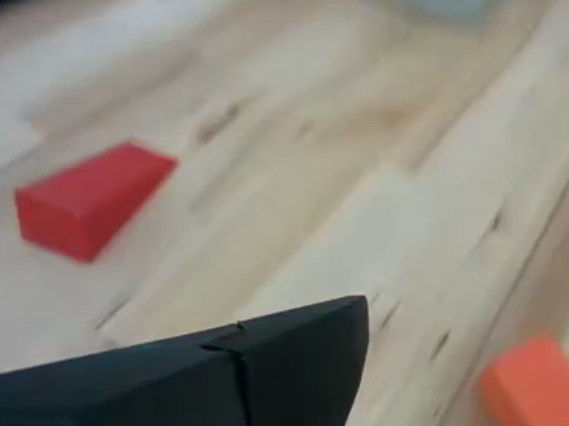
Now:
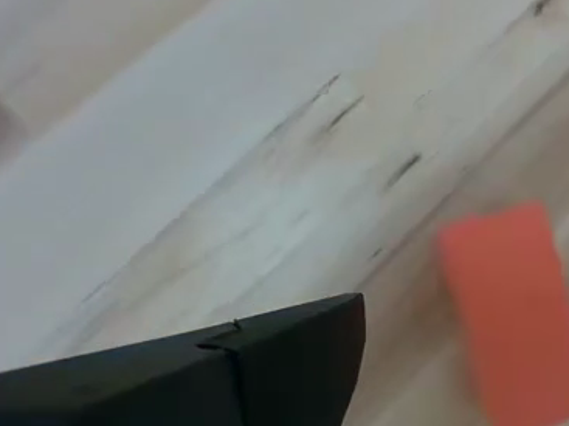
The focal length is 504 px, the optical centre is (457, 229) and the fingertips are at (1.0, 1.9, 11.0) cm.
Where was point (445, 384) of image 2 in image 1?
out of view
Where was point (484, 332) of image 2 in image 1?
[545, 424]
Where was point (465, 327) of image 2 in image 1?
out of view
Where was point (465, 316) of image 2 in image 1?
[527, 420]
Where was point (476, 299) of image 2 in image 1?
[532, 403]
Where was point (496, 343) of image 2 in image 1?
out of view
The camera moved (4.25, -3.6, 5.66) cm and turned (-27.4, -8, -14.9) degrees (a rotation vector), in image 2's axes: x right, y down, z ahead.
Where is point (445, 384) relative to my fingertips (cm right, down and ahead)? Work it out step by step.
Same point in image 1: out of view, so can't triangulate
Depth by eye ≈ 16.0 cm
Right of the camera = (x - centre x) × depth / focal length = (445 - 457) × 16.0 / 504 = -0.4 cm
Down from the camera = (y - centre y) × depth / focal length = (384 - 229) × 16.0 / 504 = 4.9 cm
From the fingertips = (right, down, depth) - fingertips = (-0.4, 4.9, 16.0) - (1.0, 1.9, 11.0) = (-1.4, 3.0, 5.0) cm
Between the fingers? no
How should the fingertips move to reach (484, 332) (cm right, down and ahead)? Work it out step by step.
Same point in image 1: (545, 424)
Lens distortion: small
Corrected for the turn = (545, 424) rotated by (27.4, 8, 14.9) degrees = (590, 202)
Parallax in y = 202 - 332 = -130 px
Pixels from centre = 202 - 229 = -27 px
Depth = (focal length × move down - pixels from centre × move ahead) / parallax = (504 × (-3.6) - (-27) × 5.66) / (-130) = (-1814.4 - (-152.82)) / (-130) = -1661.58 / (-130) = 12.8 cm
Right of the camera = (x - centre x) × depth / focal length = (484 - 457) × 12.8 / 504 = 0.7 cm
Down from the camera = (y - centre y) × depth / focal length = (332 - 229) × 12.8 / 504 = 2.6 cm
From the fingertips = (right, down, depth) - fingertips = (0.7, 2.6, 12.8) - (1.0, 1.9, 11.0) = (-0.3, 0.7, 1.8) cm
Between the fingers? maybe
